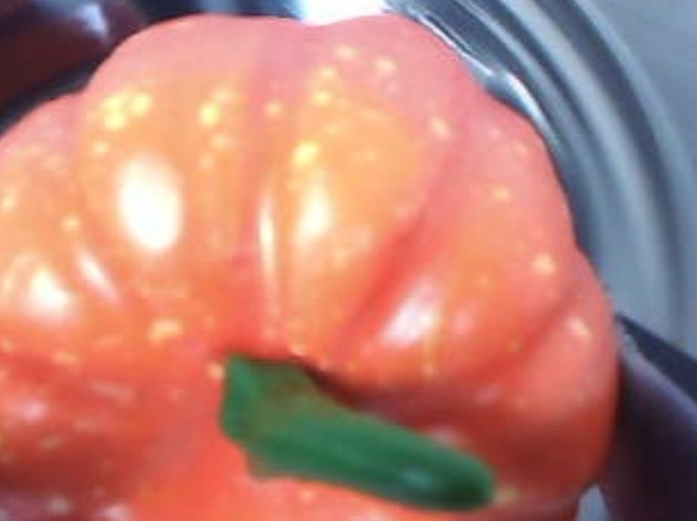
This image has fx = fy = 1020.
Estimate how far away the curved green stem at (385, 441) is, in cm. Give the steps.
Actual size ≈ 2.4 cm
Edge pixels: (222, 408), (478, 460)
Apparent size = √((478 − 222)² + (460 − 408)²) = 261 px
Depth = focal length × actual size / apparent size = 1020 × 2.4 / 261 = 9.4 cm
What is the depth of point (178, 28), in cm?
12.4
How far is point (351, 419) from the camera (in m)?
0.09
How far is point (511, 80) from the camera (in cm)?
25.8
